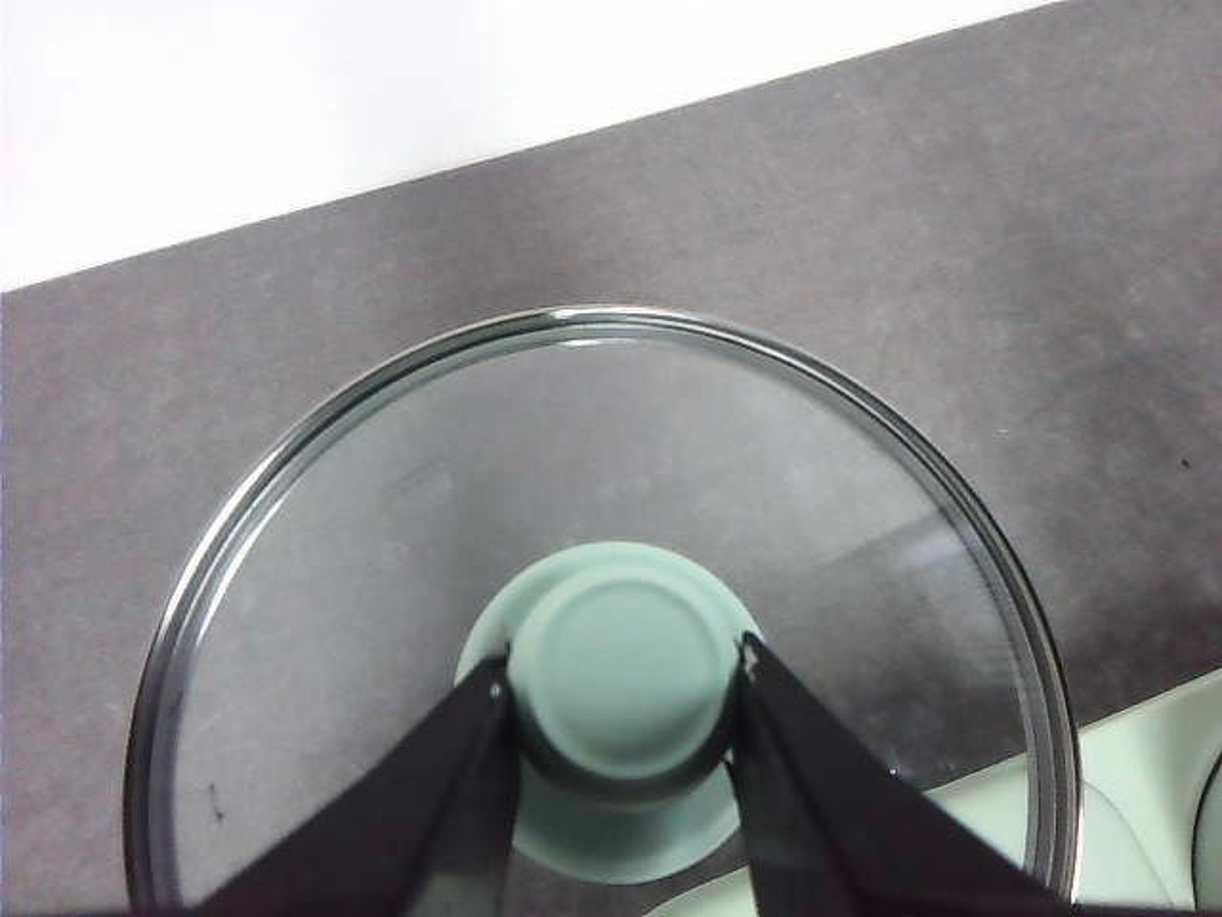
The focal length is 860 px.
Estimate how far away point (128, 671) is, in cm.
36.6
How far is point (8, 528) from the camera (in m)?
0.392
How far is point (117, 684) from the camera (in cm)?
36.4
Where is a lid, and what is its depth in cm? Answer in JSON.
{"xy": [770, 491], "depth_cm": 37.8}
